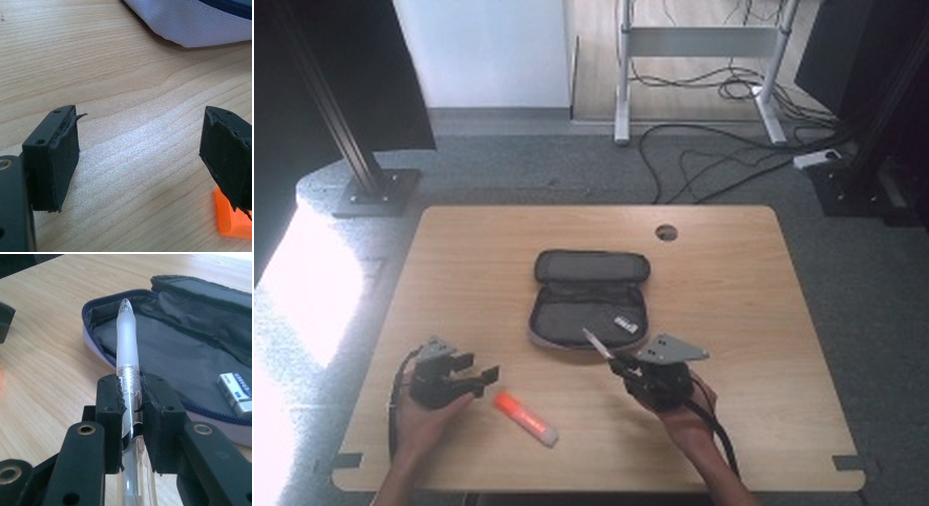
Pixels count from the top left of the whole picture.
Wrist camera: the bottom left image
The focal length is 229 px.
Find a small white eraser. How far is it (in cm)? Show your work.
Pixel: (241, 393)
Edge pixels: (229, 402), (248, 387)
Size in pixels = sqrt((248 - 229)^2 + (402 - 387)^2) = 24 px
True size ≈ 2.1 cm
Distance = focal length * true size / size in pixels = 229 * 2.1 / 24 = 20.0 cm
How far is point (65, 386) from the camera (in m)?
0.233
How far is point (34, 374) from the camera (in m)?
0.249
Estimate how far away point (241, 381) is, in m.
0.198
